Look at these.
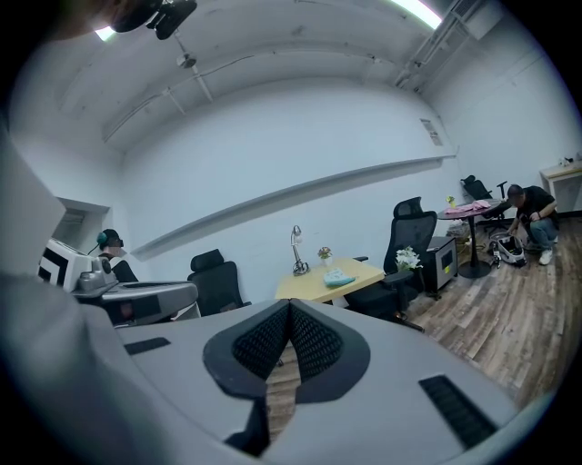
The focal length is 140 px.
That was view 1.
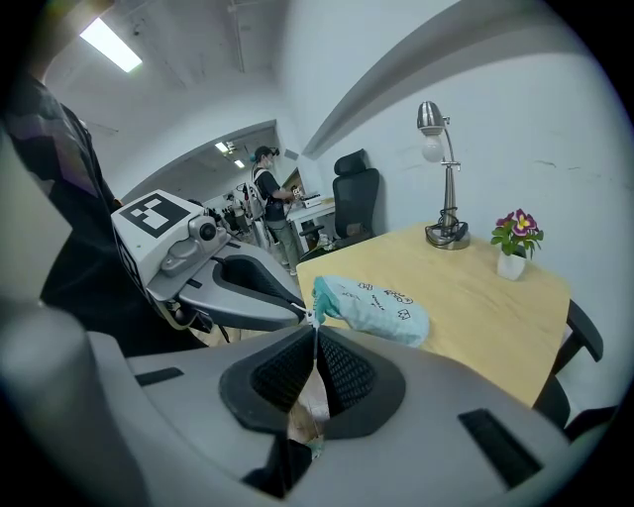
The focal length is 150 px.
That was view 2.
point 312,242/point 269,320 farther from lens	point 312,242
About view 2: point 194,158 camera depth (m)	2.98
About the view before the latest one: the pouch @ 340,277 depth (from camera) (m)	0.67
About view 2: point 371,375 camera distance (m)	0.05
